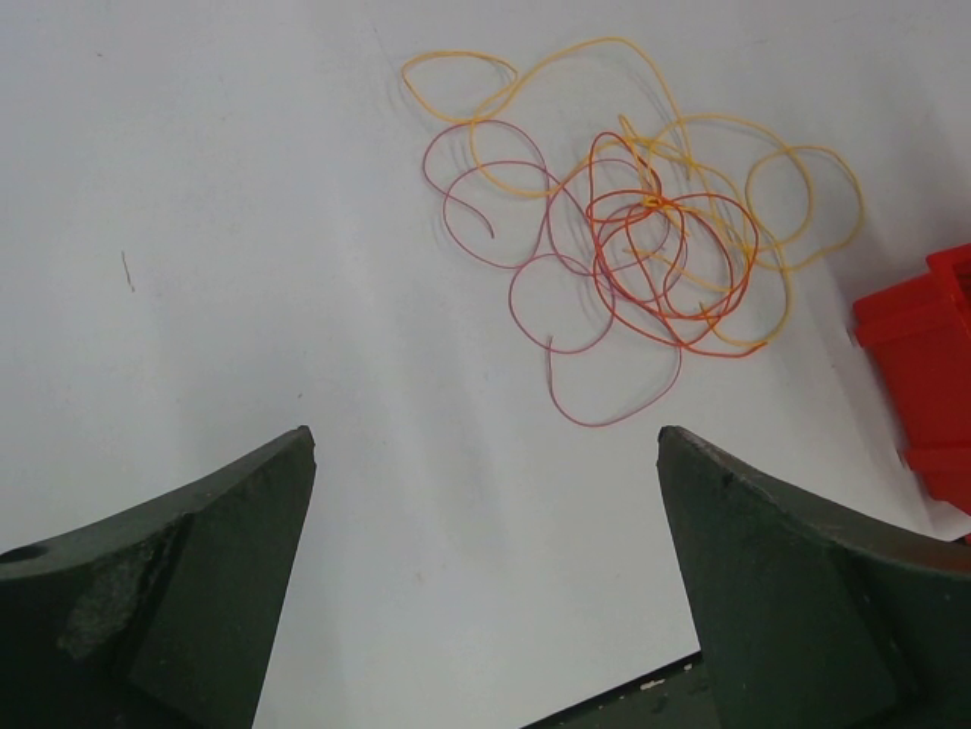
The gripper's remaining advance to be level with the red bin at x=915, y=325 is 17.3 centimeters.
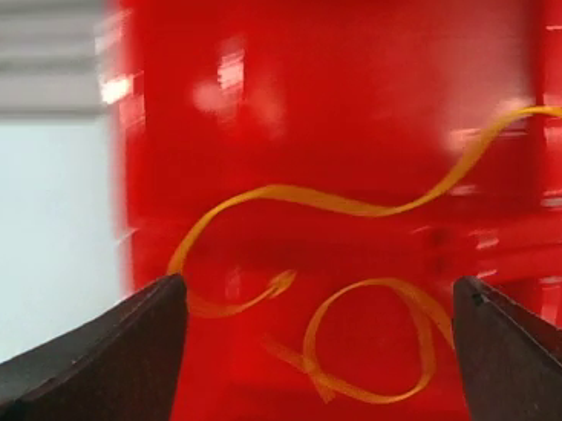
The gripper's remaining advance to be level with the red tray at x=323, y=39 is 16.0 centimeters.
